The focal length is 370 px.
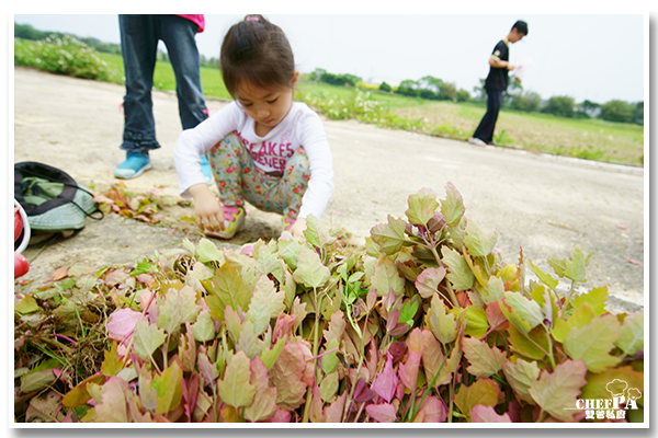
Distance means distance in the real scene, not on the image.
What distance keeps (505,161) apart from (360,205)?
10.6 feet

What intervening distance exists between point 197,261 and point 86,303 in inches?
10.8

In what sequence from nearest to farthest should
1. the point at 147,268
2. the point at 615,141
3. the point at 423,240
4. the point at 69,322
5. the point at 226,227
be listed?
the point at 423,240 → the point at 69,322 → the point at 147,268 → the point at 226,227 → the point at 615,141

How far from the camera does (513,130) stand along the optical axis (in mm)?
8102

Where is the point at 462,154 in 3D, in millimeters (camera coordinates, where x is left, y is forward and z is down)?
(-1796, 4934, -865)

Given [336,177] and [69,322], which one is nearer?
[69,322]

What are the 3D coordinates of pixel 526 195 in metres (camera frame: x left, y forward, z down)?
(-1.66, 3.08, -0.20)

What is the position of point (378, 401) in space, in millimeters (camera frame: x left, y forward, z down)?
(-68, 496, 247)

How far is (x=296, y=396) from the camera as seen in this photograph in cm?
46

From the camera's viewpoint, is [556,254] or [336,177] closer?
[556,254]

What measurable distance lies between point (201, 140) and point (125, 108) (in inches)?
52.6

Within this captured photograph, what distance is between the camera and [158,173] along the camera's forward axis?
283 cm

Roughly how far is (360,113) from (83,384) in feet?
25.6

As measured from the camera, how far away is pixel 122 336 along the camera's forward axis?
563mm

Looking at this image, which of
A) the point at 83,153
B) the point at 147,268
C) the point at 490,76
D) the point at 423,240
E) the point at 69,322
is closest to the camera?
the point at 423,240

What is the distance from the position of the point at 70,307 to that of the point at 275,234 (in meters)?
1.27

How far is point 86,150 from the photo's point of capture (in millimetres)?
3092

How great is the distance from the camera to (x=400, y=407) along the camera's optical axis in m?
0.51

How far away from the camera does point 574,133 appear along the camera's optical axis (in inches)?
359

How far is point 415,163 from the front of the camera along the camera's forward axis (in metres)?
3.96

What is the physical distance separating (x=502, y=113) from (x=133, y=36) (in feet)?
37.1

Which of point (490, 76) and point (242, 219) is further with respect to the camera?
point (490, 76)

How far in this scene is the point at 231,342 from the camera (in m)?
0.50
